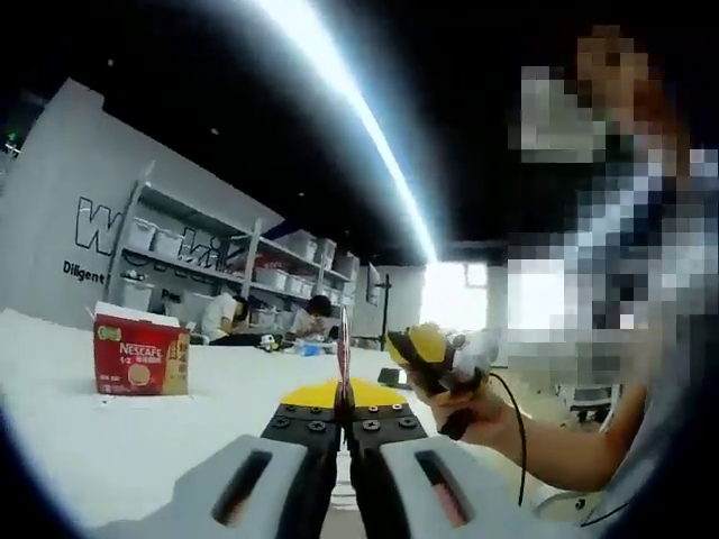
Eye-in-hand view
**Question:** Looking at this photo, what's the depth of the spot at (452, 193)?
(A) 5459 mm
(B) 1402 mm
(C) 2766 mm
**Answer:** C

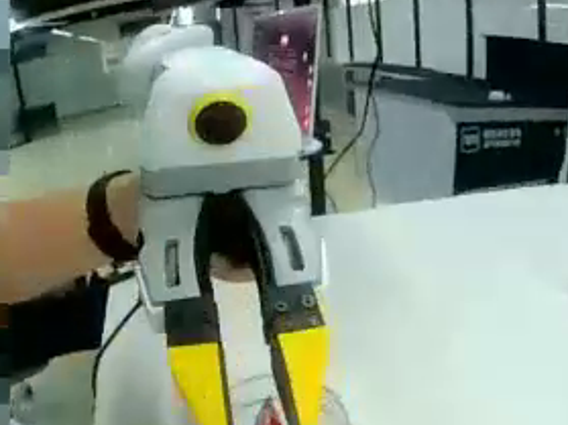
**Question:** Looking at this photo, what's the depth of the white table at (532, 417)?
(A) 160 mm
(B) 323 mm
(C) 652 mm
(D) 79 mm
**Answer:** B

